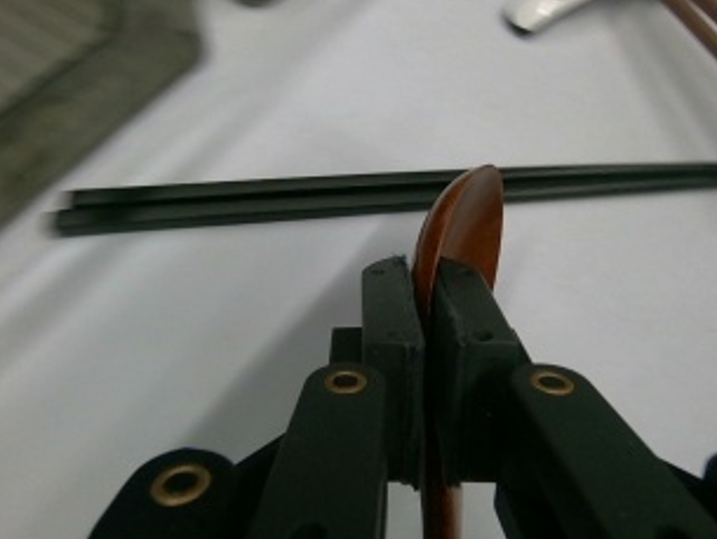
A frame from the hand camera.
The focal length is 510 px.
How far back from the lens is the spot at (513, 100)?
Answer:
18.8 cm
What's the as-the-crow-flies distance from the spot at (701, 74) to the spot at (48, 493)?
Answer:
26.3 cm
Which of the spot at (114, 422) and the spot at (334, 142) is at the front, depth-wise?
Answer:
the spot at (114, 422)
